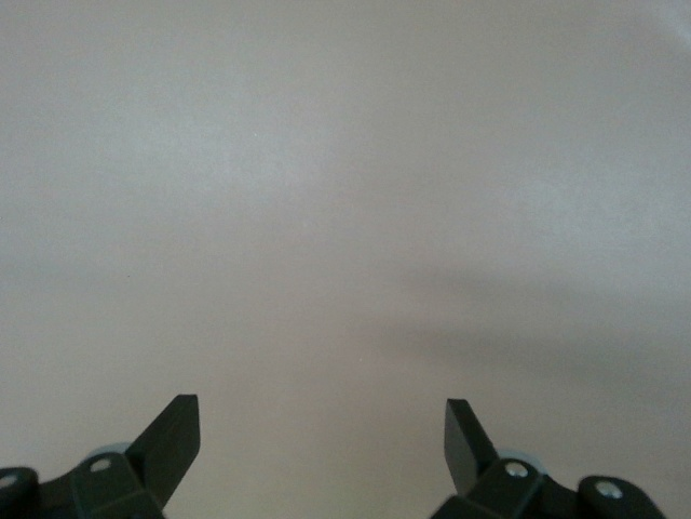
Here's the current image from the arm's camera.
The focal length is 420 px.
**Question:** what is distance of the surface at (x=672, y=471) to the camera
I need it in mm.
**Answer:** 625

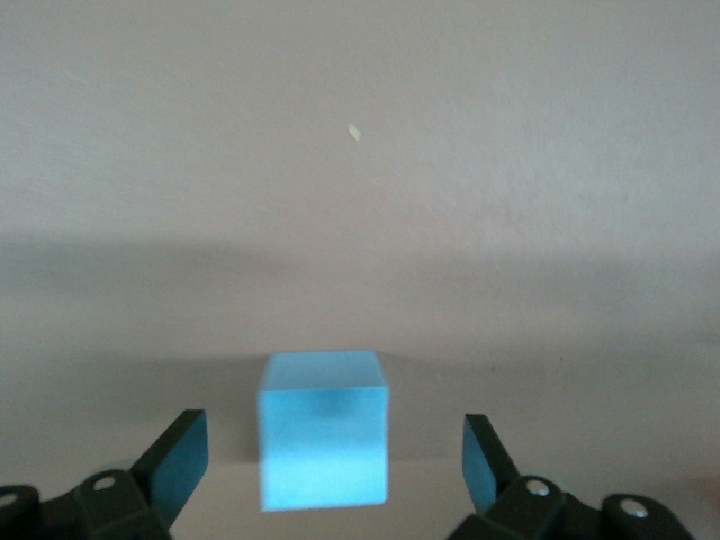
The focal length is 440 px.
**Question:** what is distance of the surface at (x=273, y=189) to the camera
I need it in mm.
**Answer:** 247

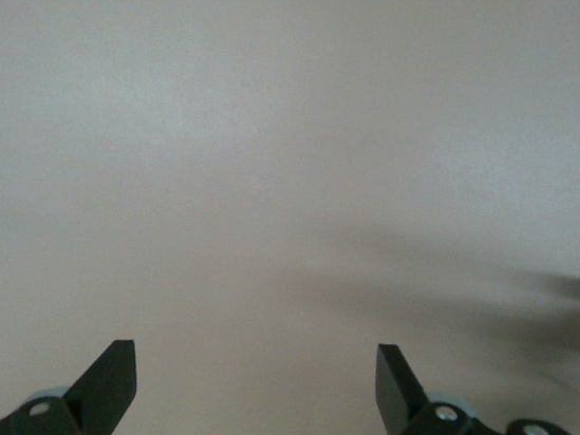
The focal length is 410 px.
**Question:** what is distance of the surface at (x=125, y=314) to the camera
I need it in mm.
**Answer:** 616

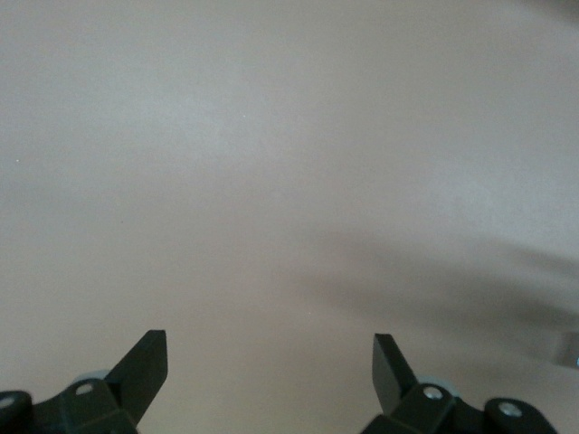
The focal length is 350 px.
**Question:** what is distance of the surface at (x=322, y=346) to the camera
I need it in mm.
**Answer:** 619

